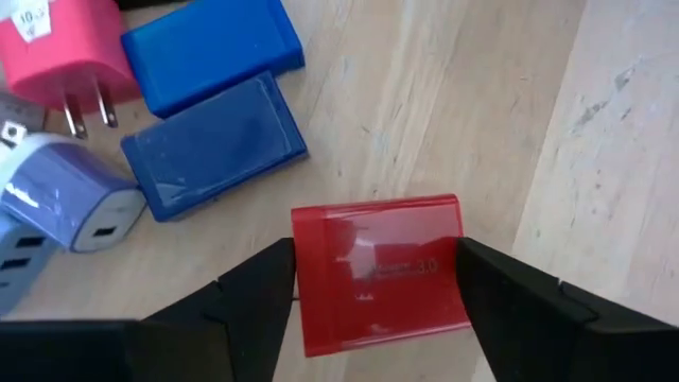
Could you work out how far sideways the hand must move to line up with the pink plug?
Left 0.093 m.
From the wrist camera view, is the lavender charger on the gripper's left side?
Yes.
How much higher or lower than the tool line is the lavender charger, as seen by the wrist camera?
Up 0.020 m.
How much does the wrist need to advance for the fingertips to be even with the pink plug?
0.013 m.
What's the depth of the lavender charger in this frame?
0.100 m.
wrist cam says up or down from the tool axis for the pink plug?
Up.
whats the distance to the red block from the gripper fingers
0.010 m.
